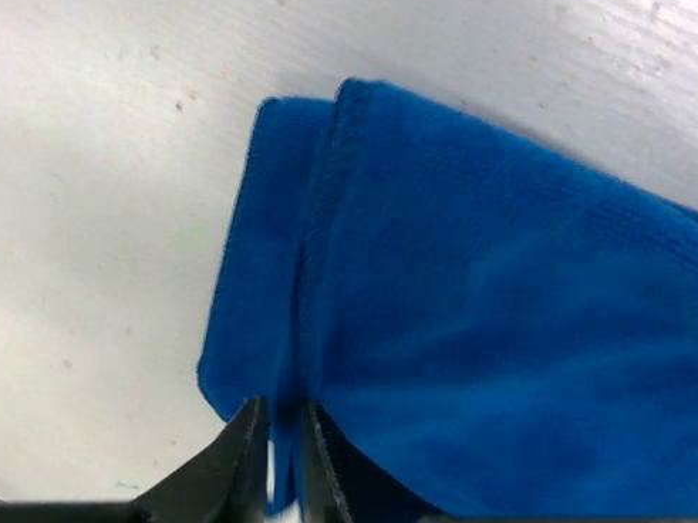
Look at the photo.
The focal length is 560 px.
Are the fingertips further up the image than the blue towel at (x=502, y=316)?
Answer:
no
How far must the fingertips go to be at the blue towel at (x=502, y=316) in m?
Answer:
0.080
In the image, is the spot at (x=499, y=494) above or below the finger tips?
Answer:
below
